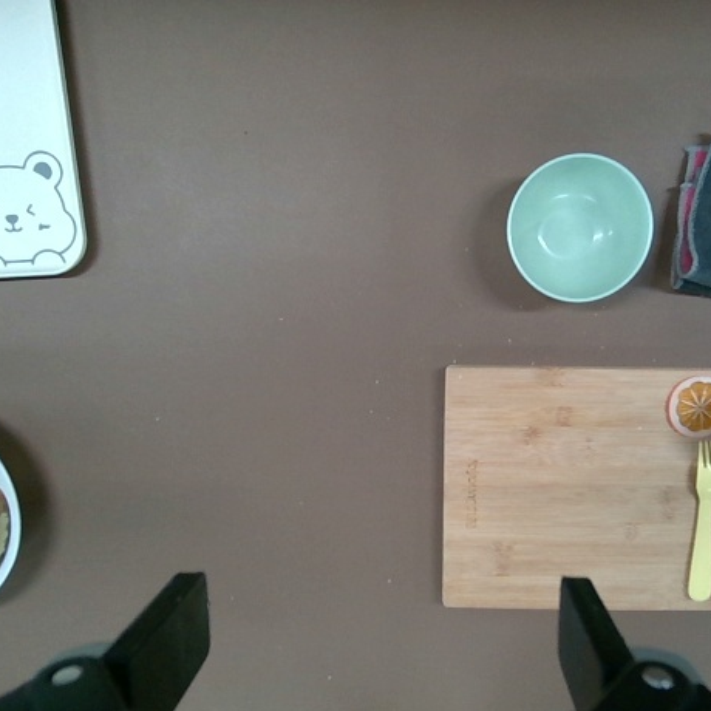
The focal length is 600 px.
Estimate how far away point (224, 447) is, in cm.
57.9
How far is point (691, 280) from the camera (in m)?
0.507
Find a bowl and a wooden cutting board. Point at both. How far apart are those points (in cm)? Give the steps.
Bowl: pixel (581, 223), depth ~ 52.4 cm
Wooden cutting board: pixel (568, 479), depth ~ 56.2 cm
Offset in the image plane ~ 23.2 cm
Depth offset = 56.2 - 52.4 = 3.8 cm
Distance = sqrt(offset in the image plane**2 + depth offset**2) = sqrt(23.2**2 + 3.8**2) = 23.5 cm
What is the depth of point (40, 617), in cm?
61.0
